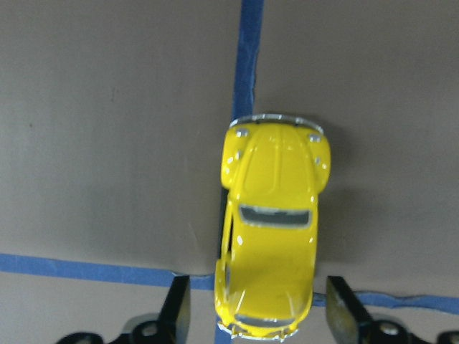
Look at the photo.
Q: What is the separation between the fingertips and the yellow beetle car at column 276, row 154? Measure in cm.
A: 6.9 cm.
